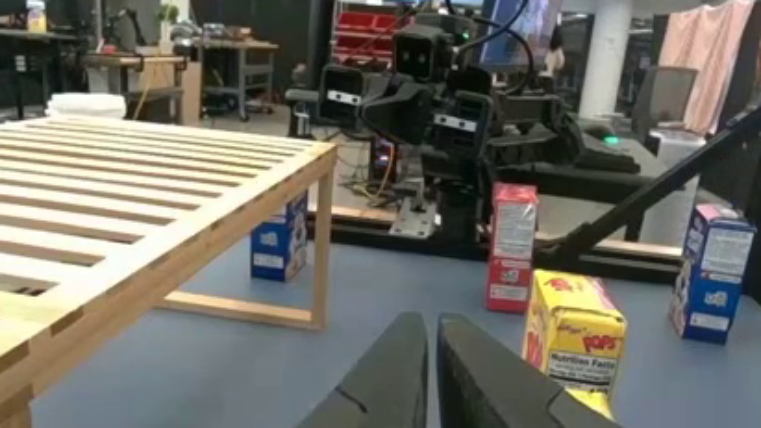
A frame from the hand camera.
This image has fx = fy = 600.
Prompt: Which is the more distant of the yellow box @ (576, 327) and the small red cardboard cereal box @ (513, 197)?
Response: The small red cardboard cereal box.

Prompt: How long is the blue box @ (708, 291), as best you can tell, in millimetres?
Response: 130 millimetres.

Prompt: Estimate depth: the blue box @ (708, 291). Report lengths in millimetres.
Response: 574 millimetres.

